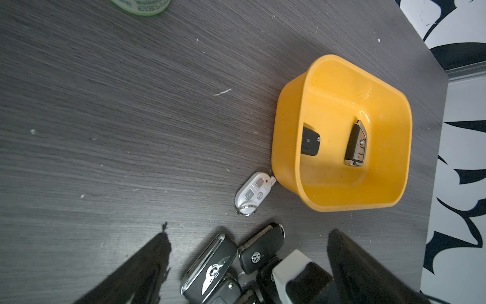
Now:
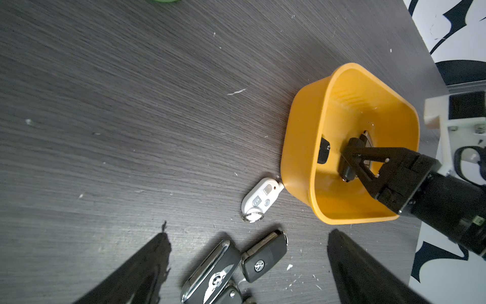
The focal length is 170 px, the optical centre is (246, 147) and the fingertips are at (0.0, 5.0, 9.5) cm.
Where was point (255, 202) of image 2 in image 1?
[248, 196]
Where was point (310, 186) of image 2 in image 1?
[296, 177]
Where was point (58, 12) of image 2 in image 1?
[53, 33]
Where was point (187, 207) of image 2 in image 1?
[182, 203]
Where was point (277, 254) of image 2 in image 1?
[273, 247]
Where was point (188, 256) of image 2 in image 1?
[186, 250]
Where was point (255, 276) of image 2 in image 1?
[252, 268]
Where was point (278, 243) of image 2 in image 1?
[274, 236]
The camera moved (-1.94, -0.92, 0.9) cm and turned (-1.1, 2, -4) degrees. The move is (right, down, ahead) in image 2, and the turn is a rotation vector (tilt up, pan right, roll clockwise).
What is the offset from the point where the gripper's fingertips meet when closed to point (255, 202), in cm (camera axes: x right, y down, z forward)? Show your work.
Match in image 1: (248, 196)
Lens distortion: small
Without the rotation = (248, 196) rotated by (1.1, -2, 4) degrees = (239, 192)
Parallax in x = 239 − 255 = -16 px
Pixels from centre = 239 − 246 = -7 px
Depth = (focal length × move right − pixels from centre × move ahead) / parallax = (170 × (-1.94) − (-7) × 0.9) / (-16) = (-329.8 − (-6.3)) / (-16) = -323.5 / (-16) = 20.2 cm
Right of the camera ≈ 1.1 cm
Down from the camera ≈ 6.2 cm
Offset = (right, down, depth) − fingertips = (1.1, 6.2, 20.2) − (0.0, 5.0, 9.5) = (1.1, 1.2, 10.7) cm
Would the fingertips close on that exact spot? no
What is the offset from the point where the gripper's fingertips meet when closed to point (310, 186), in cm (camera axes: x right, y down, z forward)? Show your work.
Match in image 1: (296, 177)
Lens distortion: small
Without the rotation = (296, 177) rotated by (1.1, -2, 4) degrees = (287, 177)
Parallax in x = 287 − 310 = -23 px
Pixels from centre = 287 − 246 = 41 px
Depth = (focal length × move right − pixels from centre × move ahead) / parallax = (170 × (-1.94) − 41 × 0.9) / (-23) = (-329.8 − 36.9) / (-23) = -366.7 / (-23) = 15.9 cm
Right of the camera ≈ 6.0 cm
Down from the camera ≈ 3.5 cm
Offset = (right, down, depth) − fingertips = (6.0, 3.5, 15.9) − (0.0, 5.0, 9.5) = (6.0, -1.5, 6.4) cm
Would the fingertips close on that exact spot? no
